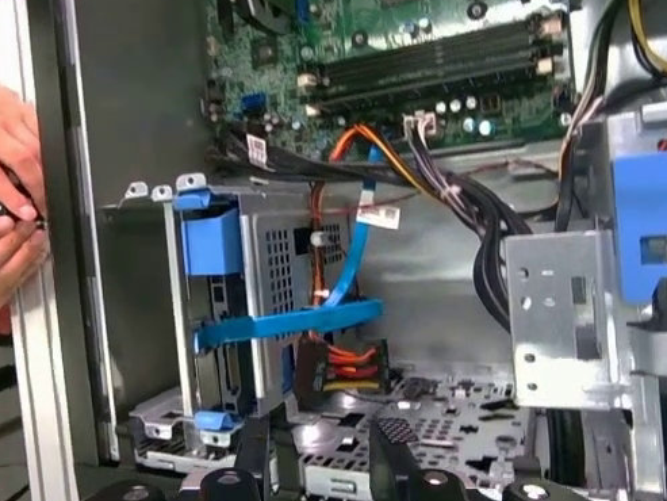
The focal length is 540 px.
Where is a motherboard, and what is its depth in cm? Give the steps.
Location: (382, 15)
Edges: (209, 31), (566, 31)
Size in the image = 566 - 209 = 357 px
Physical size ≈ 24.6 cm
Distance = focal length · physical size / size in the image = 540 · 24.6 / 357 = 37.2 cm
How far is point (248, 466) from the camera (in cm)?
12.3
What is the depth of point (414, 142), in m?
0.304
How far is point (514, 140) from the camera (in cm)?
32.1
